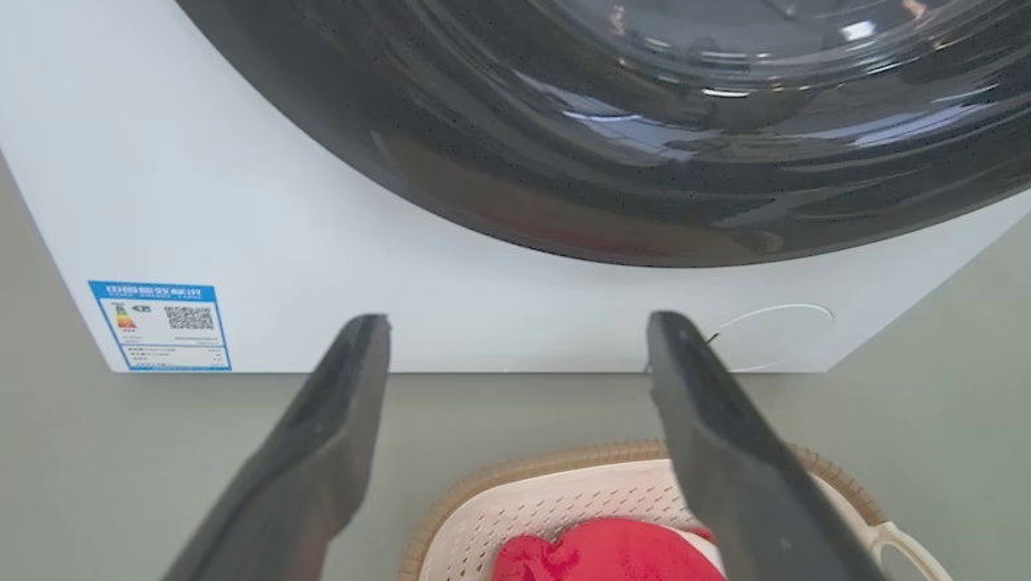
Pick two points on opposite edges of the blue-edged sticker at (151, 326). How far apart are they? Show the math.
True size ≈ 6.3 cm
Edges: (108, 326), (221, 326)
Apparent size = 221 - 108 = 113 px
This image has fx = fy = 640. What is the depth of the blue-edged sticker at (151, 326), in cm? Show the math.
Distance = focal length × true size / apparent size = 640 × 6.3 / 113 = 35.7 cm
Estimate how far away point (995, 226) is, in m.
0.41
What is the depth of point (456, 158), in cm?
26.5
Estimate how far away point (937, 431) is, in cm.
55.3
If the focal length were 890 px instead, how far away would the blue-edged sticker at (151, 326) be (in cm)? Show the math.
Distance = focal length × true size / apparent size = 890 × 6.3 / 113 = 49.6 cm
